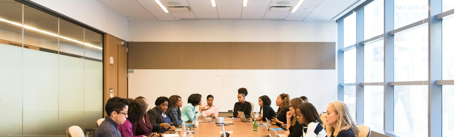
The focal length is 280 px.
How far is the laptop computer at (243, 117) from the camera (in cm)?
531.6
